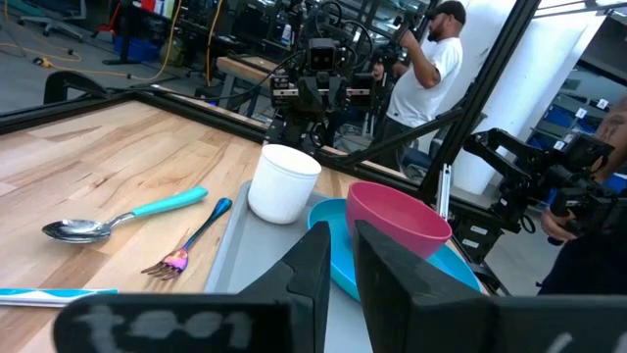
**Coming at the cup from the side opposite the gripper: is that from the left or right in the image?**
left

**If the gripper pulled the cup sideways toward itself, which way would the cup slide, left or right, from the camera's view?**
right

